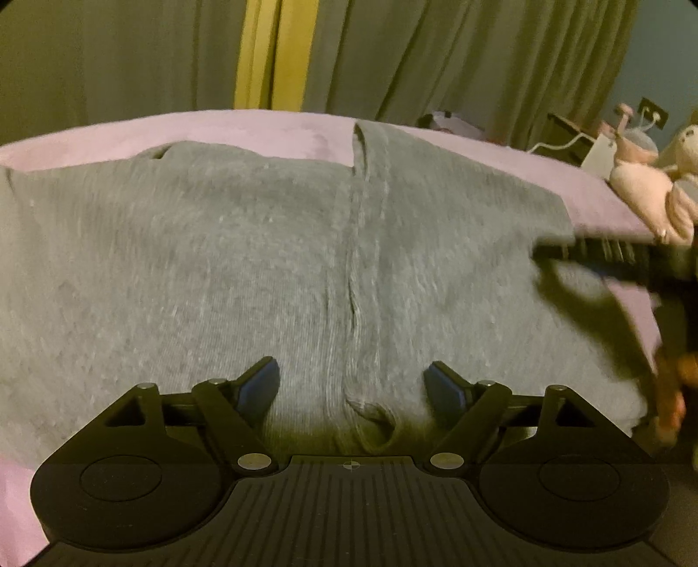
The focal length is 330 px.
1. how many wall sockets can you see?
just one
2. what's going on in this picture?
a black gripper is held over a grey piece of fabric spread out on a pink bed, with another dark gripper reaching in from the right and curtains behind.
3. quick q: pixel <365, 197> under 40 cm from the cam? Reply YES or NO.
YES
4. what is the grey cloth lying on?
it's lying on a bed with a pink cover.
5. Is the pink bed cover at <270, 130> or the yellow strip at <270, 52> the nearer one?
pink bed cover
